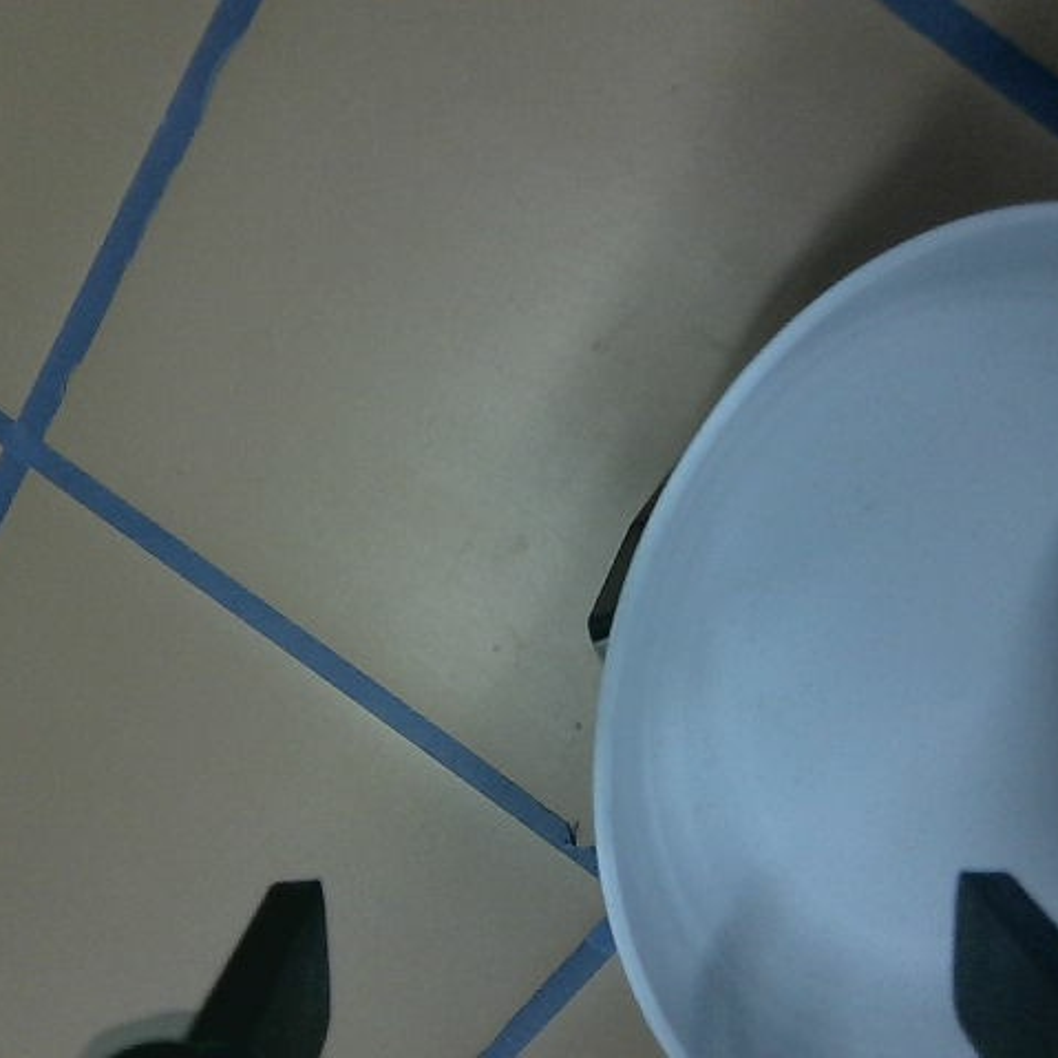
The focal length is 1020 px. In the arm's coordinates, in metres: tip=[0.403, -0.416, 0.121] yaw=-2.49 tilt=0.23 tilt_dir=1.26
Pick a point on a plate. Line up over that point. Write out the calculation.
Plate: pixel (933, 637)
Spot straight below the gripper: (671, 708)
Gap right in the picture ≈ 0.060 m
Gap up in the picture ≈ 0.008 m
Picture right, in the arm's axes = (cos(yaw), sin(yaw)) = (cos(-2.49), sin(-2.49)) = (-0.795, -0.606)
Picture up, in the arm's axes = (-sin(yaw), cos(yaw)) = (0.606, -0.795)
Move = gap right · picture right + gap up · picture up = 0.060 · (-0.795, -0.606) + 0.008 · (0.606, -0.795) = (-0.043, -0.043) m
Target = tip + move = (0.403, -0.416) + (-0.043, -0.043) = (0.360, -0.459) m
Length of the move = √((-0.043)² + (-0.043)²) = 0.061 m
Lined up to begin with (within 0.02 m)? 0.061 ≥ 0.02, so no
